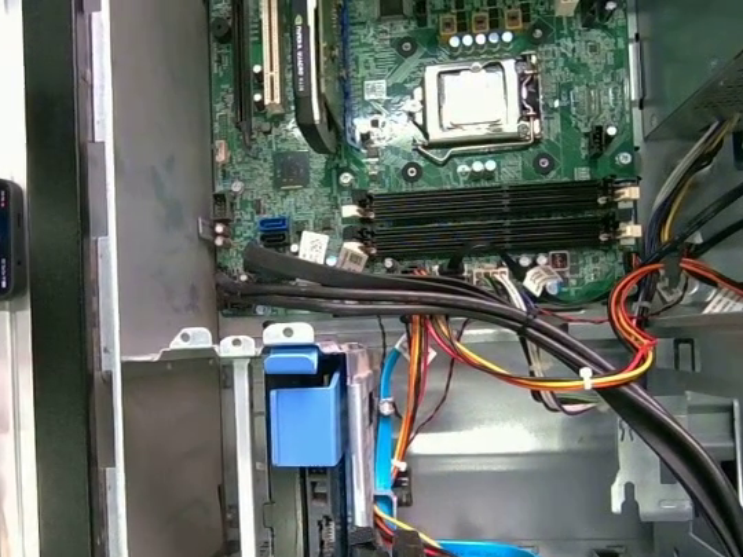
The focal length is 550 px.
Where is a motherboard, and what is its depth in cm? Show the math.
Location: (396, 136)
Opposite edges: (213, 150), (633, 150)
Size in the image = 633 - 213 = 420 px
Actual size ≈ 24.5 cm
Distance = focal length · actual size / size in the image = 550 · 24.5 / 420 = 32.1 cm
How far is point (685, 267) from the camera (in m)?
0.26
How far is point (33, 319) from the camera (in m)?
0.18
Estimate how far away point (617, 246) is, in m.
0.31
